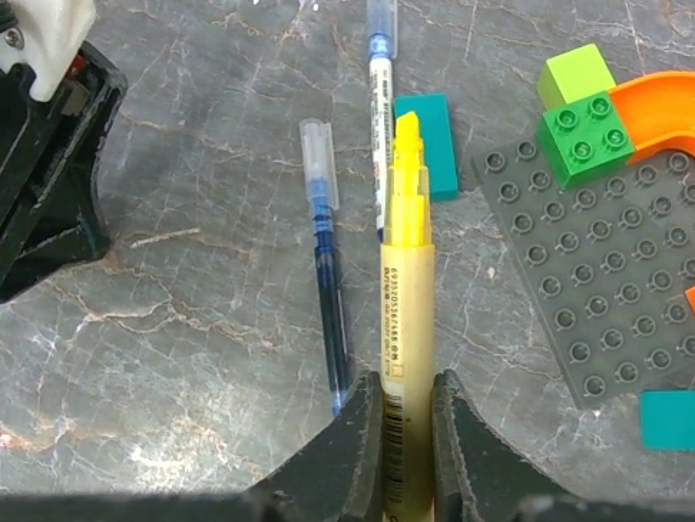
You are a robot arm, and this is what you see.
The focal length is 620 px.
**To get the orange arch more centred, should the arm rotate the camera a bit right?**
Yes.

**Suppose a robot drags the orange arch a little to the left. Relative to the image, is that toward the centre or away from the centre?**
Toward the centre.

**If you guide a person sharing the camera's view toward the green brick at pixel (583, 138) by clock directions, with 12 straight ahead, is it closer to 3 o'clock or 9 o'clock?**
3 o'clock.

